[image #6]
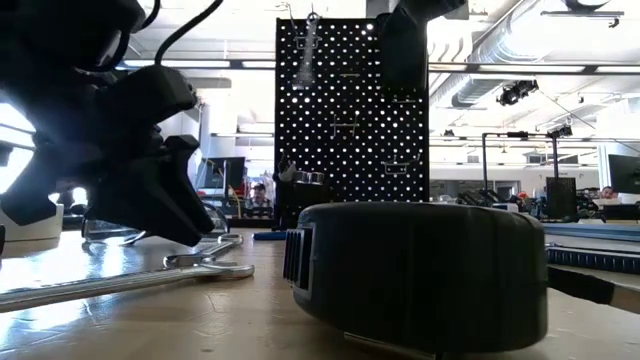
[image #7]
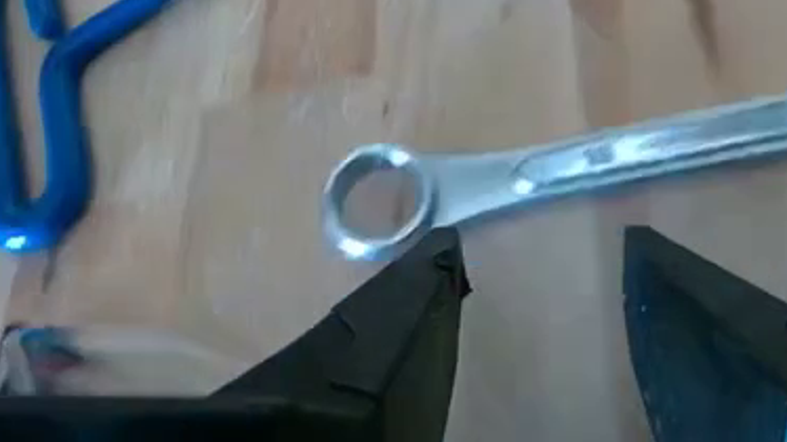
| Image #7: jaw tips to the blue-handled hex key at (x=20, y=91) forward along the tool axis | 75 millimetres |
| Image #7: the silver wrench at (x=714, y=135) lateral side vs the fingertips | right |
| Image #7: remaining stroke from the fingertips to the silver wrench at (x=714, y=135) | 17 millimetres |
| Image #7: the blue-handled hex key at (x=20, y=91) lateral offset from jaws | left by 133 millimetres |
